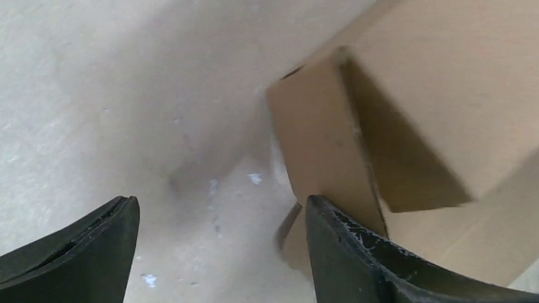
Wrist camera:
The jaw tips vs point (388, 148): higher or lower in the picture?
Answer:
Lower.
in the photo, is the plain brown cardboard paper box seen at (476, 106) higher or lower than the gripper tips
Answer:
Higher.
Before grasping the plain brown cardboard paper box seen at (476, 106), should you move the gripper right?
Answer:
Yes.
